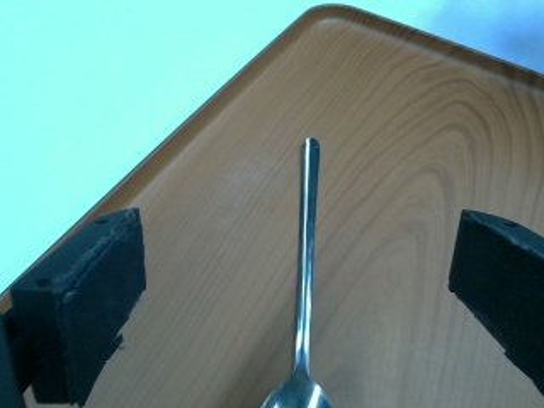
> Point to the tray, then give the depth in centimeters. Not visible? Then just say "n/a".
(432, 153), 24 cm
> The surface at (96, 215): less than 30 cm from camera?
Yep.
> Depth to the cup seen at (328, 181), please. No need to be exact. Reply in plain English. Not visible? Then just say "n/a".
n/a
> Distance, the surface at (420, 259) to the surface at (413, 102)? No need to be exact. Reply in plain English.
As the crow flies, the surface at (420, 259) to the surface at (413, 102) is 13 cm.
